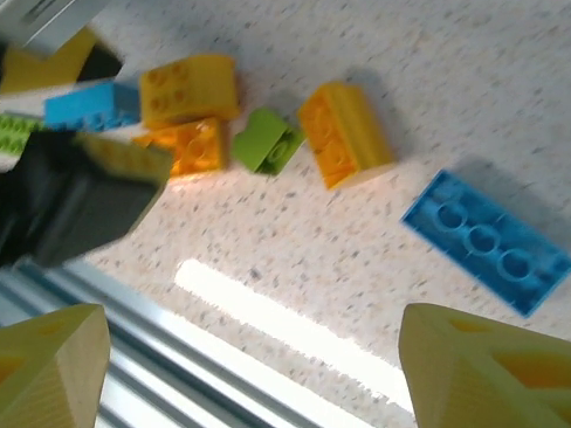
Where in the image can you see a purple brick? I don't see the purple brick anywhere in the frame.
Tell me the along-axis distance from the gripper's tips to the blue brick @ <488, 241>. 3.7 in
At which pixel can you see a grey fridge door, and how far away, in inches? There isn't a grey fridge door in this view.
